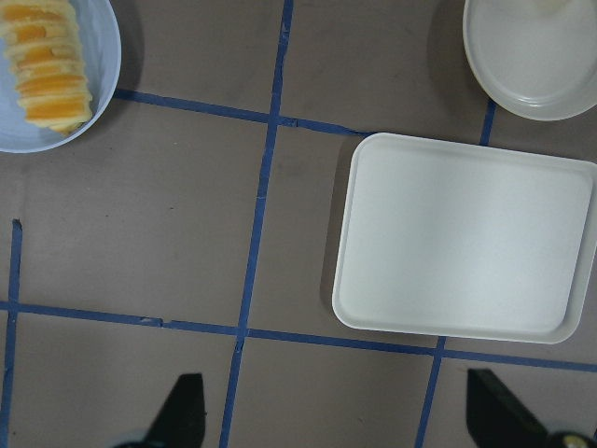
Depth reading at the bread at (41, 75) in cm? -> The bread at (41, 75) sits about 39.1 cm away.
Depth reading at the surface at (65, 44) in cm? -> The surface at (65, 44) sits about 39.9 cm away.
Depth reading at the surface at (454, 33) in cm? -> The surface at (454, 33) sits about 46.8 cm away.
Depth reading at the surface at (121, 229) in cm? -> The surface at (121, 229) sits about 46.1 cm away.
Depth reading at the surface at (513, 199) in cm? -> The surface at (513, 199) sits about 49.9 cm away.
